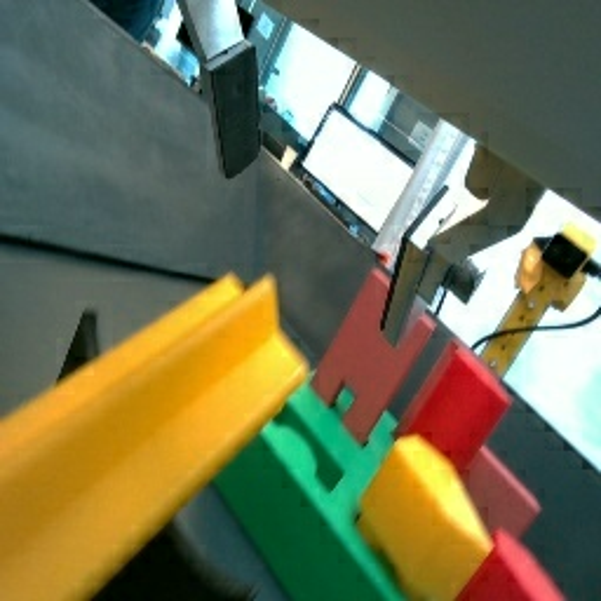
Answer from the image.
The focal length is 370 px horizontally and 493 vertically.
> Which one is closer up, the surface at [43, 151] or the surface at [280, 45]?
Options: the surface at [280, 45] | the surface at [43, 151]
the surface at [43, 151]
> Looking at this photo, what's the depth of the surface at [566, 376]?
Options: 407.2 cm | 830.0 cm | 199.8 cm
199.8 cm
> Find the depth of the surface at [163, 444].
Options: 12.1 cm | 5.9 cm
12.1 cm
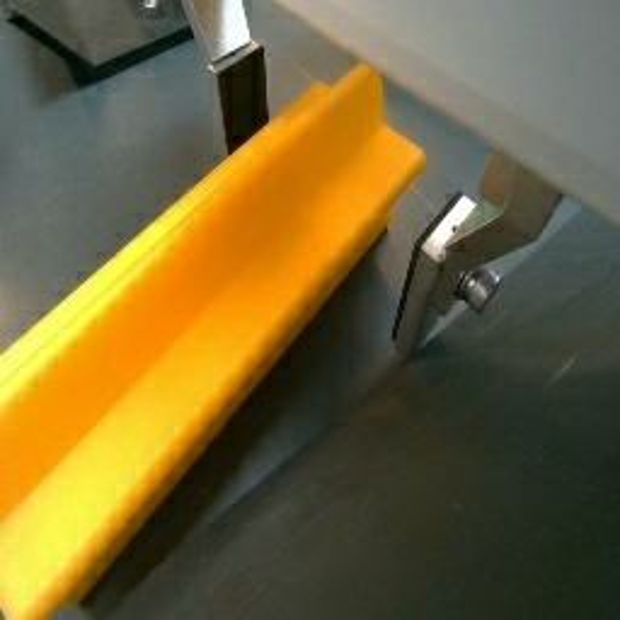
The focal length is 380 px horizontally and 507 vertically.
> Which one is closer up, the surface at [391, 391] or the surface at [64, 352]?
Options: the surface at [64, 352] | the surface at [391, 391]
the surface at [64, 352]
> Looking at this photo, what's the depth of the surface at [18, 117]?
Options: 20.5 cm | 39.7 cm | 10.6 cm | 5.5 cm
20.5 cm
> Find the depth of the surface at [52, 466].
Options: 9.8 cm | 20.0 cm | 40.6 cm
9.8 cm
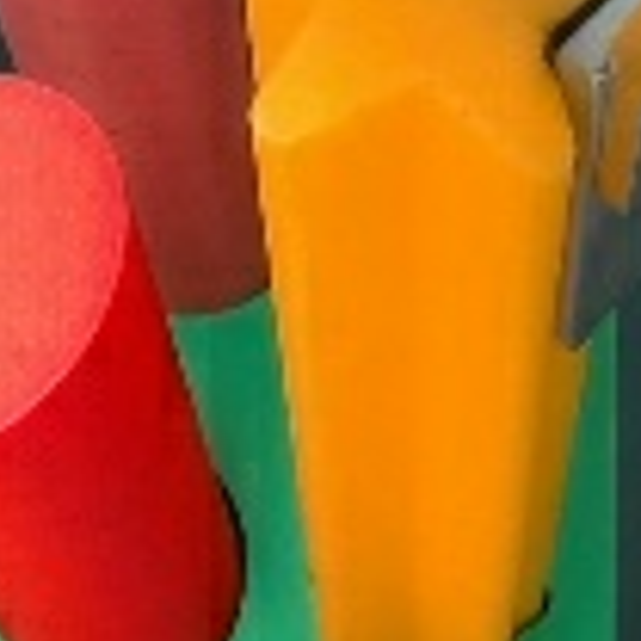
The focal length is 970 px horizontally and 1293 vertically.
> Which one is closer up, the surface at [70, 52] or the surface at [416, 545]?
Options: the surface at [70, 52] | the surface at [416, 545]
the surface at [416, 545]
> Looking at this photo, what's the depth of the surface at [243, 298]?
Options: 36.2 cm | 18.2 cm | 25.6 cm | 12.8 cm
25.6 cm
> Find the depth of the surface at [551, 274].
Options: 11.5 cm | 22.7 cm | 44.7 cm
11.5 cm
